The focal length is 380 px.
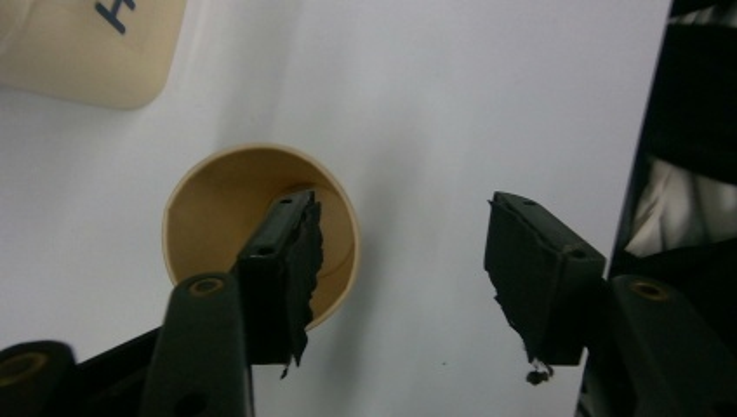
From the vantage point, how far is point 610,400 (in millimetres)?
64

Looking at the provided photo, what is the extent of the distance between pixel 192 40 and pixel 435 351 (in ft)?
0.765

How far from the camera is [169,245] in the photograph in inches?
5.58

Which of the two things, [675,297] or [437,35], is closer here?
[675,297]

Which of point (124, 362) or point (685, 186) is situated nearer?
point (124, 362)

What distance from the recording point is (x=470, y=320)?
0.213 metres

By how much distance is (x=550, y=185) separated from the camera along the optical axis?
0.209 m

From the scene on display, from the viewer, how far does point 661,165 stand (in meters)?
0.234

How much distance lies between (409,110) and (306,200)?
131mm

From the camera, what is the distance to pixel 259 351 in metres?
0.080

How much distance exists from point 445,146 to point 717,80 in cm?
14.6

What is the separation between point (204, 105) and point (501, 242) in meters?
0.197

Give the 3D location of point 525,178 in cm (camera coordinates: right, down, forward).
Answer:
(8.8, -1.7, 21.0)

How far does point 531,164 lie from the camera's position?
0.688ft

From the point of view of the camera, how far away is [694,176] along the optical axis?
0.230 meters

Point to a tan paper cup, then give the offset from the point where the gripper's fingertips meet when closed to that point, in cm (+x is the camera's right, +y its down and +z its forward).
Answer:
[218, 209], offset (-7.7, -0.7, 5.6)

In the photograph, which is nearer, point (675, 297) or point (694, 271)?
point (675, 297)

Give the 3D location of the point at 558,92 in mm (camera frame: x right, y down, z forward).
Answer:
(106, -64, 208)
